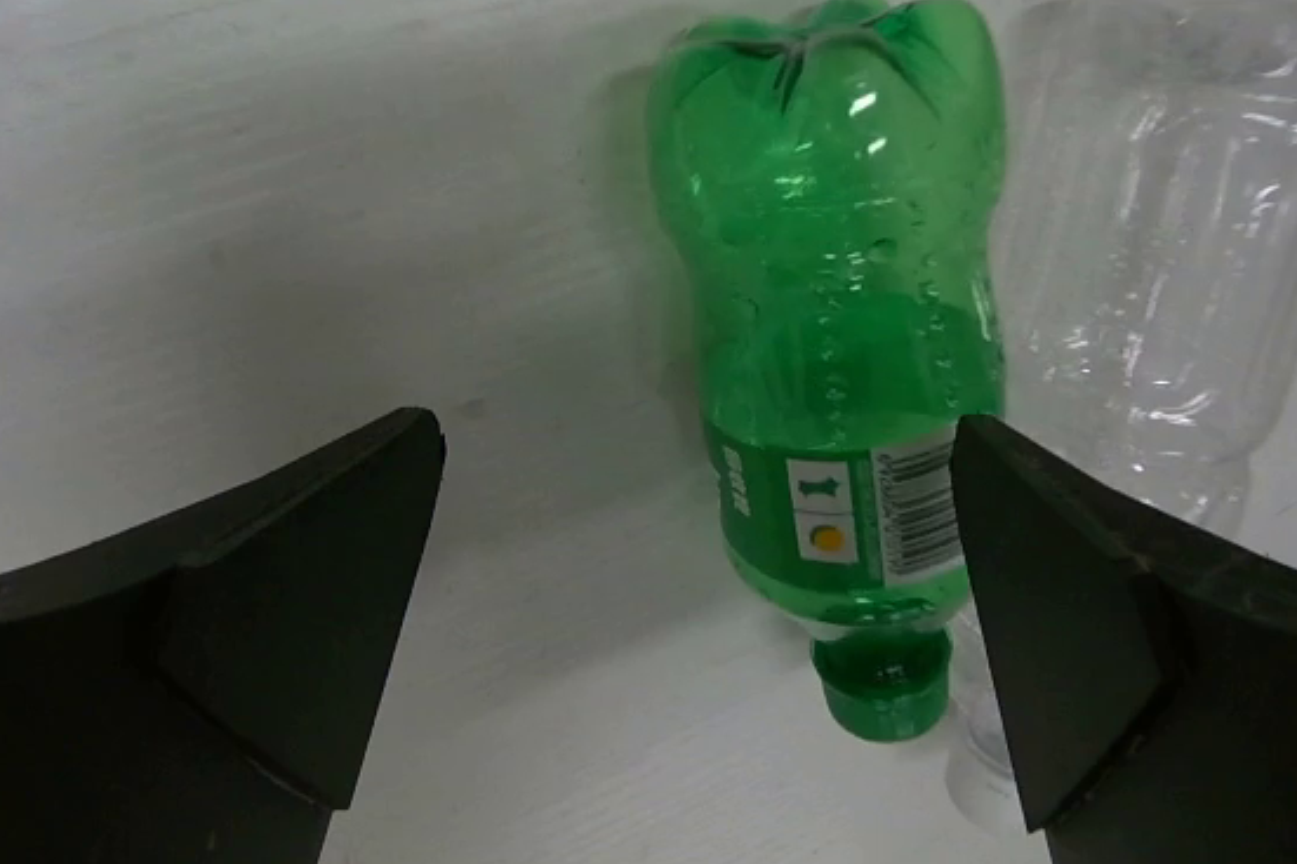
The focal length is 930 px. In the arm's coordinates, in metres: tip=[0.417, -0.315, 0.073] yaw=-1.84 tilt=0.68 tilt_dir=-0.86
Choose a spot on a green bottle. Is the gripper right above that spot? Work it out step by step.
Green bottle: at (827, 144)
Where the gripper would land: (597, 332)
Gap right in the picture ≈ 0.023 m
Gap up in the picture ≈ 0.045 m
Picture right, in the arm's axes = (cos(yaw), sin(yaw)) = (cos(-1.84), sin(-1.84)) = (-0.266, -0.964)
Picture up, in the arm's axes = (-sin(yaw), cos(yaw)) = (0.964, -0.266)
Move = gap right × picture right + gap up × picture up = 0.023 × (-0.266, -0.964) + 0.045 × (0.964, -0.266) = (0.037, -0.034) m
New position = tip + move = (0.417, -0.315) + (0.037, -0.034) = (0.454, -0.349) m
Distance to move = √(0.037² + (-0.034)²) = 0.050 m
Lined up (within 0.02 m)? 0.050 ≥ 0.02, so no
